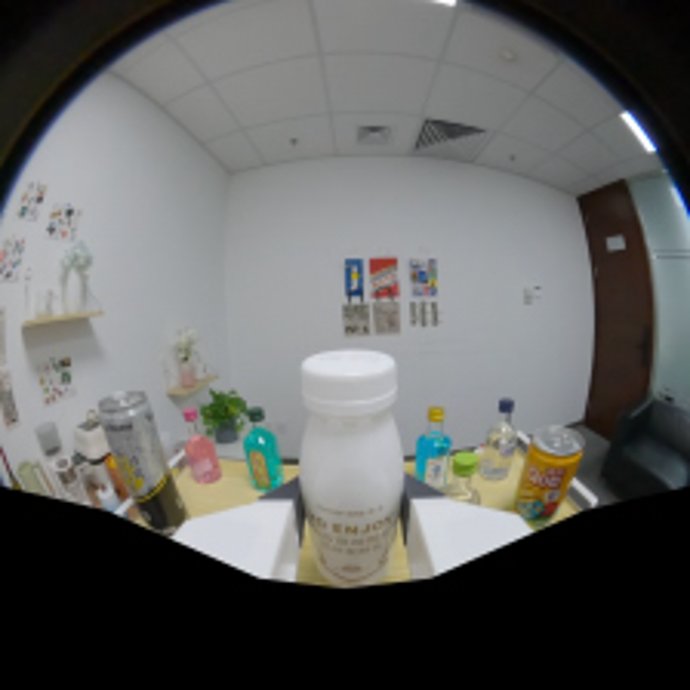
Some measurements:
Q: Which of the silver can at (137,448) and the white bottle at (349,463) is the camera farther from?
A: It would be the silver can.
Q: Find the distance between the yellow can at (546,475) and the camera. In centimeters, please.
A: 14.5 cm or so.
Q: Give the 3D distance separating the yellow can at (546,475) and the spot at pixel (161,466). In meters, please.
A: Close to 0.320 m.
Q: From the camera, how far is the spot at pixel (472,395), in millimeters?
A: Somewhere near 2005 mm.
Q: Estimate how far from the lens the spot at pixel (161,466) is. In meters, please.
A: Roughly 0.177 m.
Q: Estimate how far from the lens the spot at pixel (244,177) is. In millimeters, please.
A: Roughly 1840 mm.
